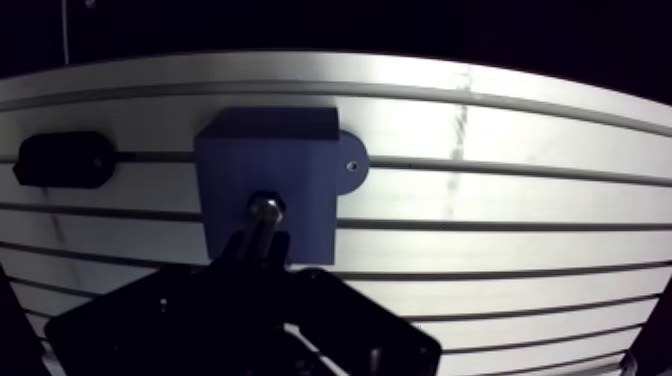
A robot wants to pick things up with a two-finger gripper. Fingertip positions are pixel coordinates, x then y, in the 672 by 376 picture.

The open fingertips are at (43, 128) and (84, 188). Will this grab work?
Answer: No

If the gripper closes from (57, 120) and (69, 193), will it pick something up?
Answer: Yes

